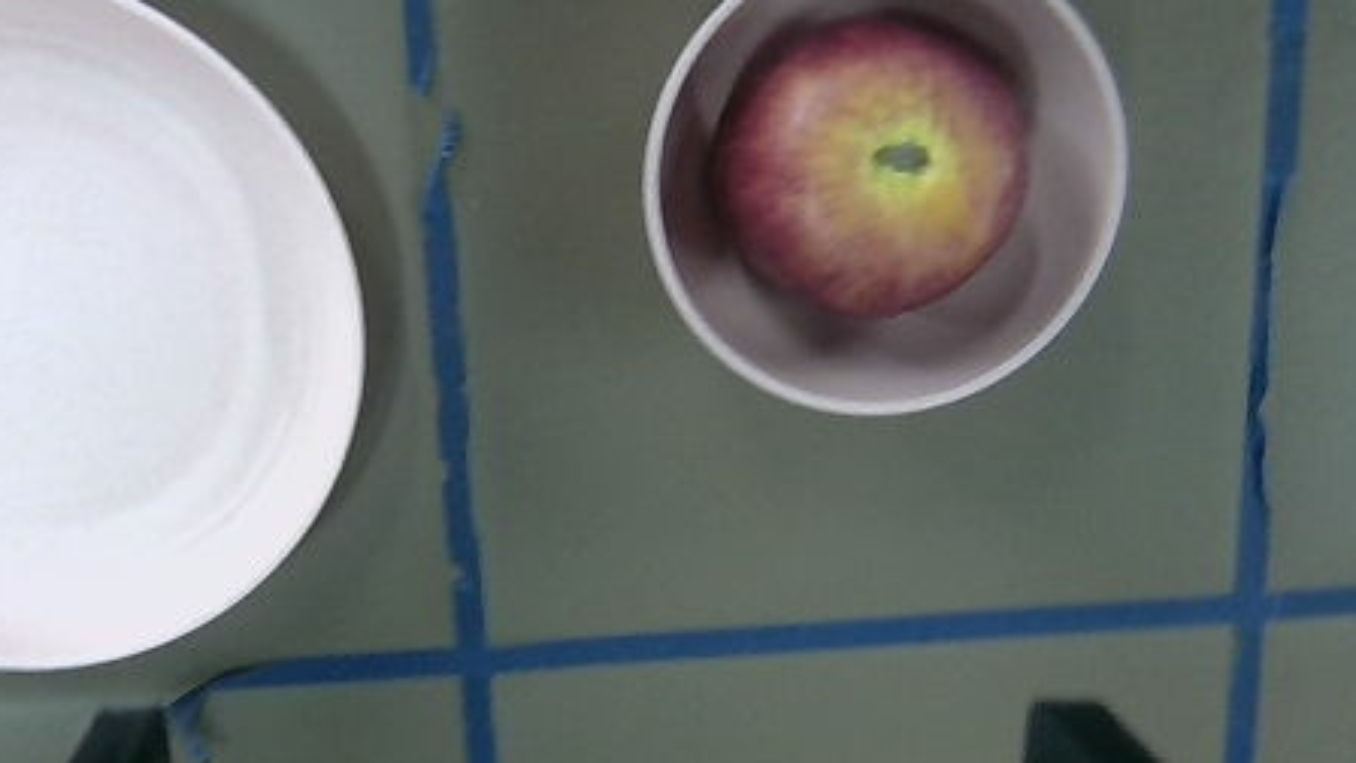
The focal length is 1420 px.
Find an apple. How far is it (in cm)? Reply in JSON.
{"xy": [867, 155], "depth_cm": 33.8}
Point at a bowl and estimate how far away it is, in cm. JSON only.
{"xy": [921, 358], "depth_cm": 38.2}
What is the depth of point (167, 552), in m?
0.42
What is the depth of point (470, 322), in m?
0.41
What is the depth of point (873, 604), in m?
0.44
